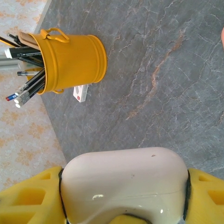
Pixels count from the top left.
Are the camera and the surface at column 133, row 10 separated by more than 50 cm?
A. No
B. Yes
A
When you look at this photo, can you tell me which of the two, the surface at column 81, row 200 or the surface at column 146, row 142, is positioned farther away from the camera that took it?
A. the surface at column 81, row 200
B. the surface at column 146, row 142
B
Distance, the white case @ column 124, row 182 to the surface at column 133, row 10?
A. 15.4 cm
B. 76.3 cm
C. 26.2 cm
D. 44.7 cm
C
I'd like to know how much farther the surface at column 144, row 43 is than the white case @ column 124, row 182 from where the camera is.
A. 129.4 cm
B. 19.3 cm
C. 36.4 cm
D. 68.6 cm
B
